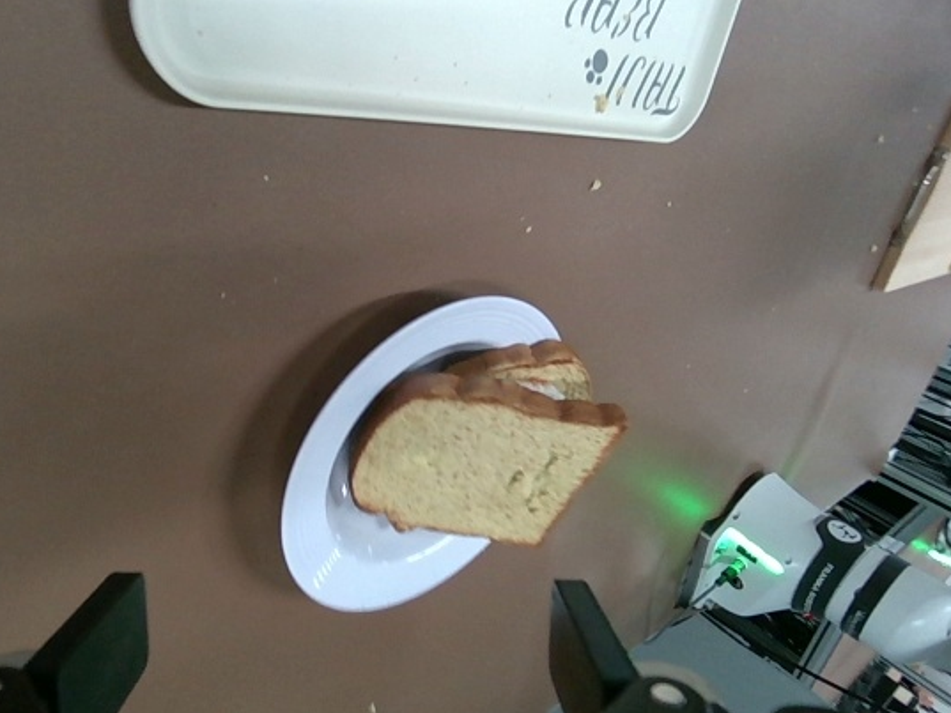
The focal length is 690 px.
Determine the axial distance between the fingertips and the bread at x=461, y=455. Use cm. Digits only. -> 22.4
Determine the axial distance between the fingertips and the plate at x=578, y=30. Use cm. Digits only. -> 23.2
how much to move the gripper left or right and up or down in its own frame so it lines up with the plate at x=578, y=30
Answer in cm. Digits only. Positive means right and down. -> [+11.2, -22.3]
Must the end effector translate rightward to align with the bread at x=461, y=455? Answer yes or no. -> Yes
